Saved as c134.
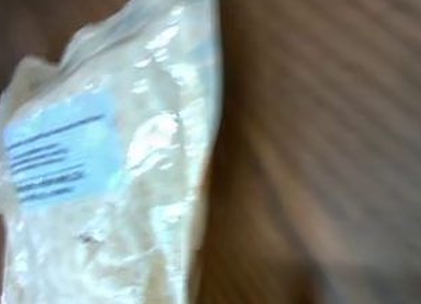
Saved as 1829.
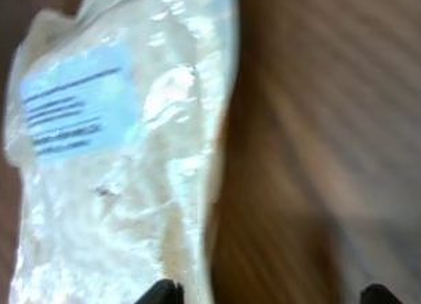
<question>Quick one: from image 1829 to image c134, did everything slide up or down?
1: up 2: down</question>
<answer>2: down</answer>
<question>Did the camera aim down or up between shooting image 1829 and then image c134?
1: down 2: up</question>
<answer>2: up</answer>
